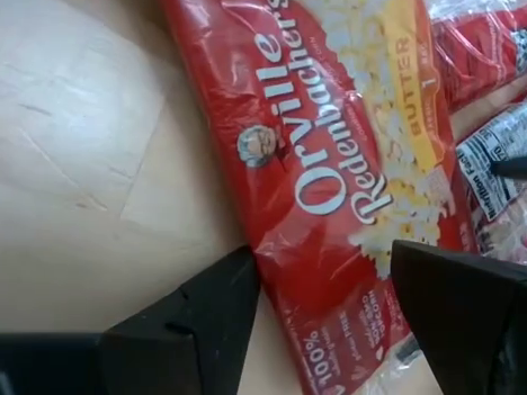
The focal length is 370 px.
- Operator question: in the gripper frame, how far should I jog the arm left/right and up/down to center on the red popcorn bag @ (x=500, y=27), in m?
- The sideways and vertical offset from the gripper's axis to the red popcorn bag @ (x=500, y=27) is 0.092 m to the right and 0.072 m up.
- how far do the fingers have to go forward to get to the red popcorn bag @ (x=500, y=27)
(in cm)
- Estimated 9.4 cm.
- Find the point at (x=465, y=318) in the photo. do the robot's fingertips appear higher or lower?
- The robot's fingertips are higher in the photo.
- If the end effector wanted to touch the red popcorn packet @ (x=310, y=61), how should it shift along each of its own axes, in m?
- You'd move 0.004 m to the left, 0.056 m up and 0.012 m forward.
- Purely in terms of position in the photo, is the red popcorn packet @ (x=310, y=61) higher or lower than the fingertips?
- The red popcorn packet @ (x=310, y=61) is higher in the photo.
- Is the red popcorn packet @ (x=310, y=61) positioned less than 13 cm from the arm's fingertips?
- yes
